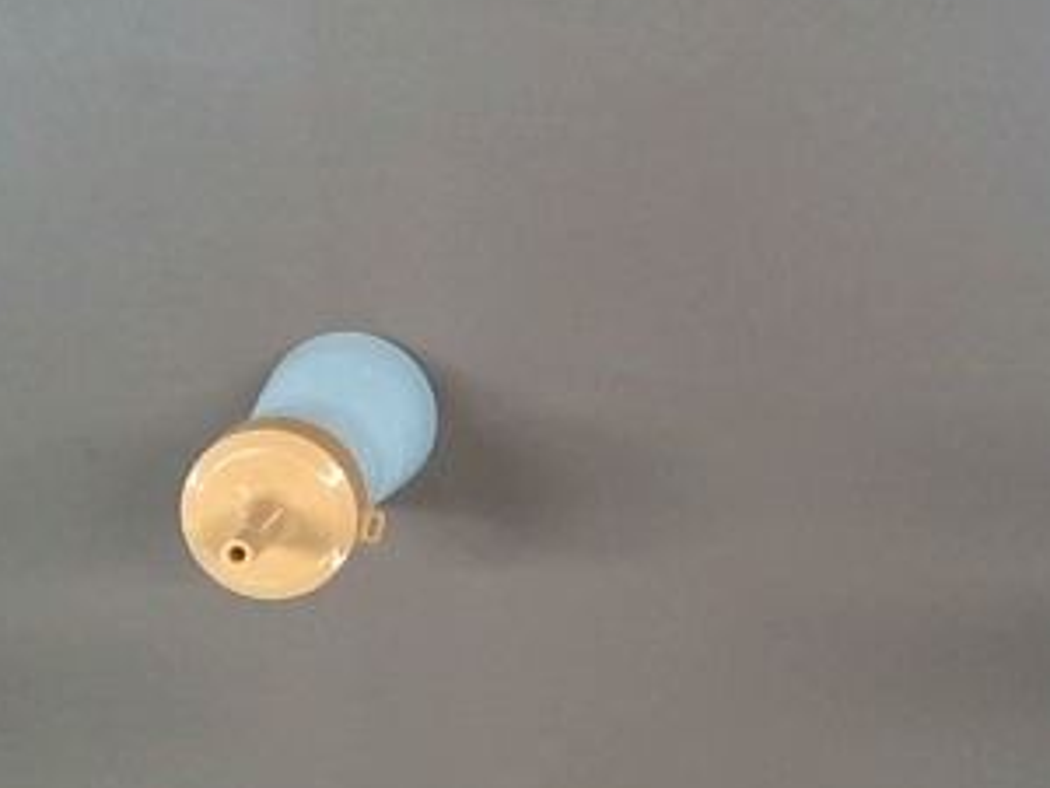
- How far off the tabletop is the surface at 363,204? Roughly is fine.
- 0 cm
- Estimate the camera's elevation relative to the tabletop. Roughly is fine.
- 55 cm
